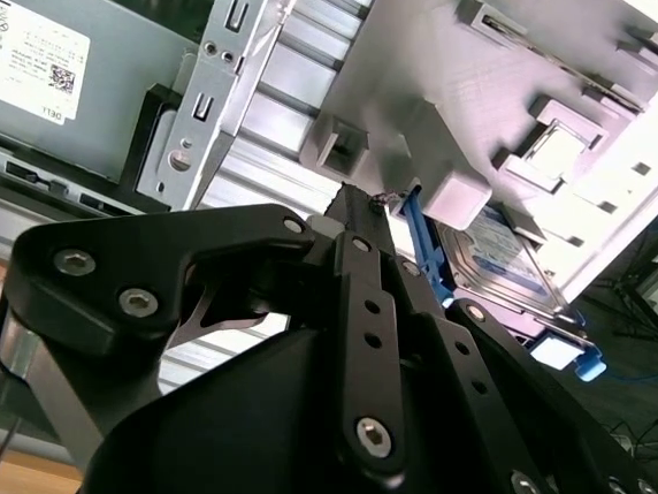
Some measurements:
Of the surface at [289, 190] and the surface at [540, 481], the one sitting further away is the surface at [289, 190].
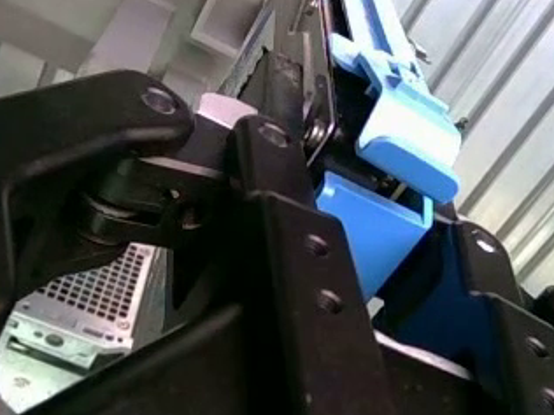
Of the surface at [116, 32] and the surface at [514, 347], the one sitting further away is the surface at [116, 32].
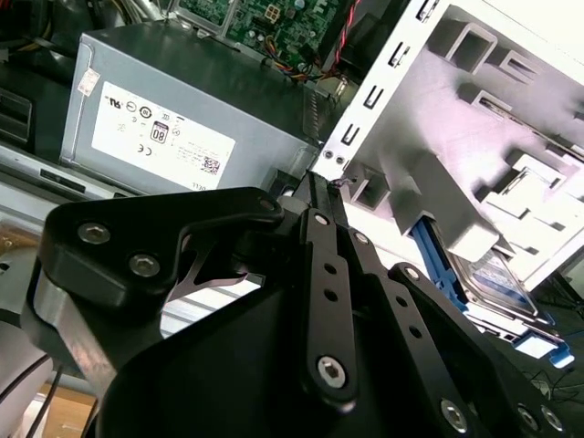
Of the surface at [517, 265] and the surface at [359, 315], the one sitting further away is the surface at [517, 265].
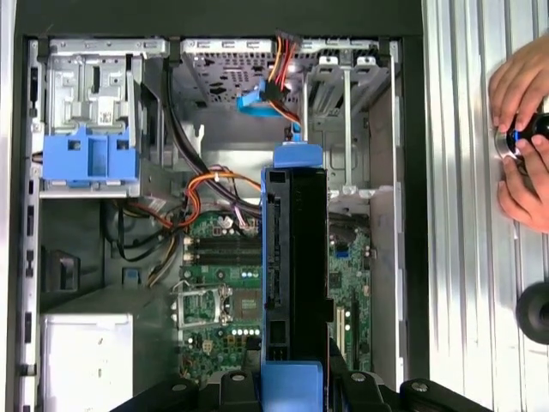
Of the surface at [145, 386] and the surface at [97, 250], the one sitting further away is the surface at [97, 250].
